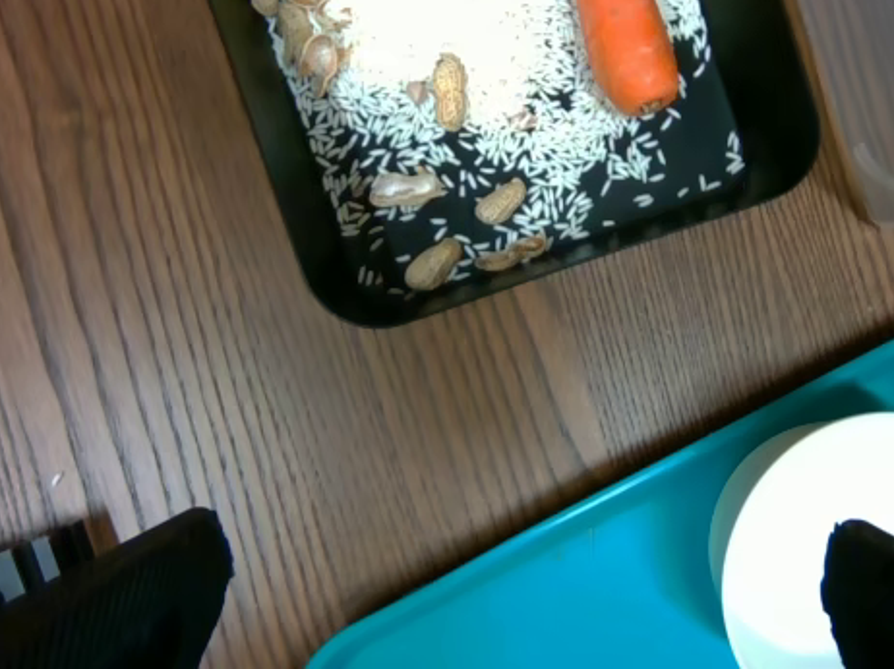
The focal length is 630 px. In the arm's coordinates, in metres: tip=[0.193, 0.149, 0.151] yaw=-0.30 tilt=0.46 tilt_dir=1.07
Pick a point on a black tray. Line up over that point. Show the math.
Black tray: pixel (755, 58)
Where the gripper would land: (486, 402)
Error right in the picture ≈ 0.100 m
Error up in the picture ≈ 0.136 m
Picture right, in the arm's axes = (cos(yaw), sin(yaw)) = (cos(-0.30), sin(-0.30)) = (0.955, -0.296)
Picture up, in the arm's axes = (-sin(yaw), cos(yaw)) = (0.296, 0.955)
Move = error right × picture right + error up × picture up = 0.100 × (0.955, -0.296) + 0.136 × (0.296, 0.955) = (0.136, 0.100) m
Target = tip + move = (0.193, 0.149) + (0.136, 0.100) = (0.329, 0.249) m
Distance to move = √(0.136² + 0.100²) = 0.169 m
Lined up to begin with (within 0.02 m)? 0.169 ≥ 0.02, so no
